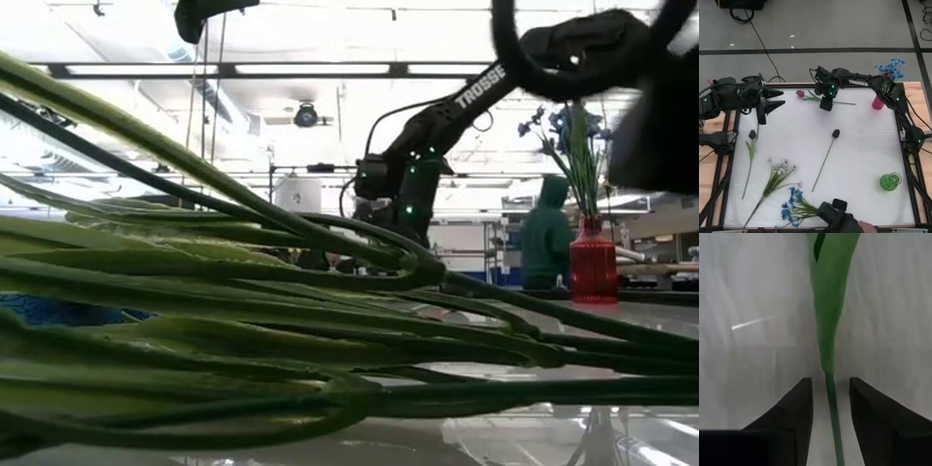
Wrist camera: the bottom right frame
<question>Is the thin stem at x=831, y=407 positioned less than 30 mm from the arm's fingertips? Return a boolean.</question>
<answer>true</answer>
